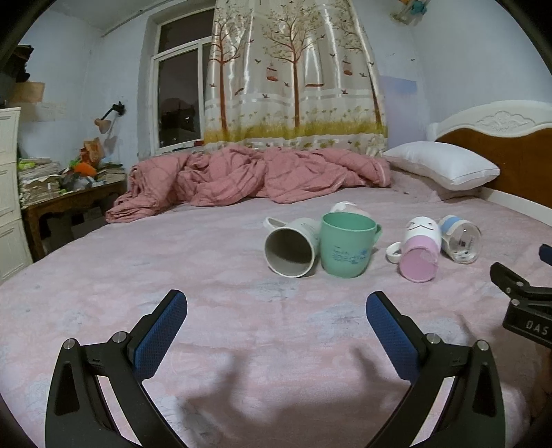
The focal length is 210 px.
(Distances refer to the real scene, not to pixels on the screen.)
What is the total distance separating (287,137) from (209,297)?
3.733 feet

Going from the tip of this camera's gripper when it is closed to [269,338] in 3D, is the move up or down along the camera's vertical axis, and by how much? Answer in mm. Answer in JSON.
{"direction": "down", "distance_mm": 73}

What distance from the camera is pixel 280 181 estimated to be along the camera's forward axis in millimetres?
967

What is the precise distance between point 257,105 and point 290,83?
0.912ft

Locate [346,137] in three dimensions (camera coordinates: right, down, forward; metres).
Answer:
(0.420, -0.548, 1.119)

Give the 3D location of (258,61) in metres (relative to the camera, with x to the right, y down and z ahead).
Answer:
(-0.102, -1.052, 1.006)

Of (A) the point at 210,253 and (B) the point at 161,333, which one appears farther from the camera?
(A) the point at 210,253

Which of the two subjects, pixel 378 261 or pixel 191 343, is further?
pixel 378 261

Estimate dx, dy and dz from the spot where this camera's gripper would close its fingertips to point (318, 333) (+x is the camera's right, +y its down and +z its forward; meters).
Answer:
(0.043, 0.069, 0.061)

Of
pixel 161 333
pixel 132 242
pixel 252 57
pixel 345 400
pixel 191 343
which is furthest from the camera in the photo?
pixel 252 57

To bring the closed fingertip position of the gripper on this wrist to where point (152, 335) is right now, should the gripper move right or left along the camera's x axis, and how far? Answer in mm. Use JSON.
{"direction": "left", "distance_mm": 48}

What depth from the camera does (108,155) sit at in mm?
1265

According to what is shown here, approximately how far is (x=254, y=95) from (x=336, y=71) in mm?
514

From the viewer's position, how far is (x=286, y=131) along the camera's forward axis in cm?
117.9

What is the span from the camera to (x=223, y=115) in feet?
3.76

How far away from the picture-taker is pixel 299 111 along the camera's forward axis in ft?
3.69

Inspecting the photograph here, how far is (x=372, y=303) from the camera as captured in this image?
0.10m

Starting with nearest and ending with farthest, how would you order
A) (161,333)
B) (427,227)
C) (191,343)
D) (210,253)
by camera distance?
(161,333) → (191,343) → (427,227) → (210,253)

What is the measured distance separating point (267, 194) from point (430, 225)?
2.495 feet

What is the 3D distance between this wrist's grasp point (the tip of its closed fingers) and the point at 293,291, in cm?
15.0

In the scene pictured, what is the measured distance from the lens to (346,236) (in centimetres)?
27.8

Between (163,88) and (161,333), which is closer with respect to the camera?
(161,333)

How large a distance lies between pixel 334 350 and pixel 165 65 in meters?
2.09

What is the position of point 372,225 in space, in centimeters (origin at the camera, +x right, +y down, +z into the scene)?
(15.1, -0.7, 30.9)

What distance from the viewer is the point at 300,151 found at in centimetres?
107.5

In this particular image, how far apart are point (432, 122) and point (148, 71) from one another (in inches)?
90.58

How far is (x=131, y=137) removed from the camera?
1.24 m
